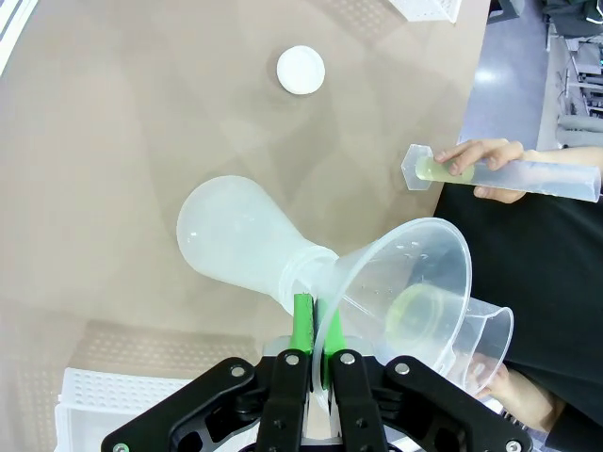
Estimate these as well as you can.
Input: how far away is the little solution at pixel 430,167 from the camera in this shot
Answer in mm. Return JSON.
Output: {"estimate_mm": 440}
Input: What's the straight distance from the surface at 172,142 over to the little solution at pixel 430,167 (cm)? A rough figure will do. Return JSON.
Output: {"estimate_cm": 33}
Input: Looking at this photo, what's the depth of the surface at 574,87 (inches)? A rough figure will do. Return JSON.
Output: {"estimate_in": 133}
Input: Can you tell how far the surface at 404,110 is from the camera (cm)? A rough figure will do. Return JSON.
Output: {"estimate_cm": 44}
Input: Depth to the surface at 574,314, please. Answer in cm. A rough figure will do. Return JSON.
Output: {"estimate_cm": 36}
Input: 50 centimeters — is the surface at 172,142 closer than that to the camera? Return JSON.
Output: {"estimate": true}
